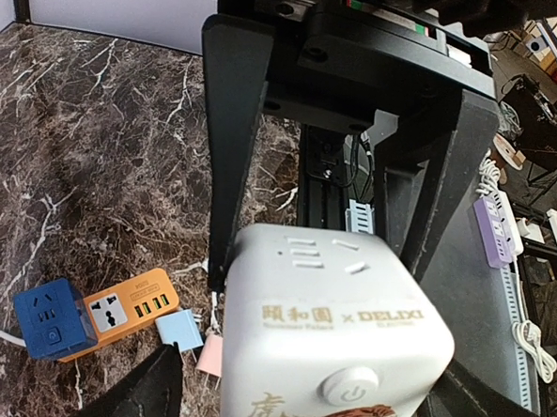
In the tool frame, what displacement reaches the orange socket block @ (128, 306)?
17.3 cm to the left; 13.8 cm down; 15.4 cm forward
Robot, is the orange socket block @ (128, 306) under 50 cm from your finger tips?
Yes
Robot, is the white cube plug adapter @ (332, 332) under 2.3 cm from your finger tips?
No
